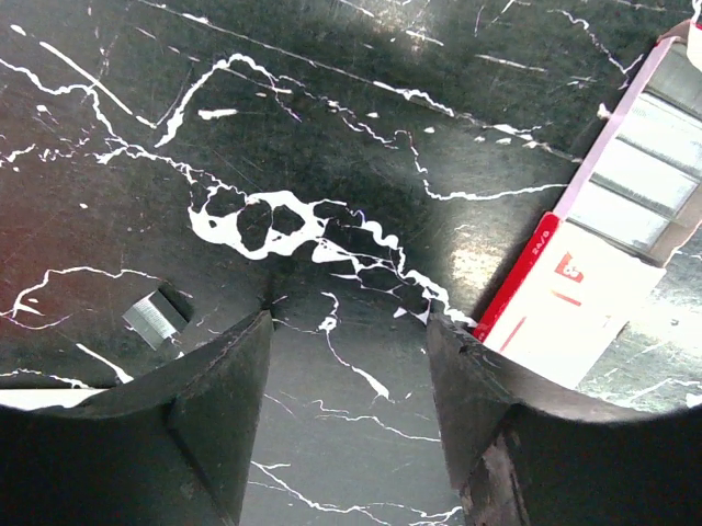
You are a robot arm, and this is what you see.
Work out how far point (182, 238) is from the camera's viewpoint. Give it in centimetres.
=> 14.1 cm
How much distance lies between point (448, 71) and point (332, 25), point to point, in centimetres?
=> 3.4 cm
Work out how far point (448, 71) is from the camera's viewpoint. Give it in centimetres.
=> 12.0 cm
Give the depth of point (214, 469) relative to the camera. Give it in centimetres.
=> 9.0 cm
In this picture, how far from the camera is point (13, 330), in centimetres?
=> 15.7 cm
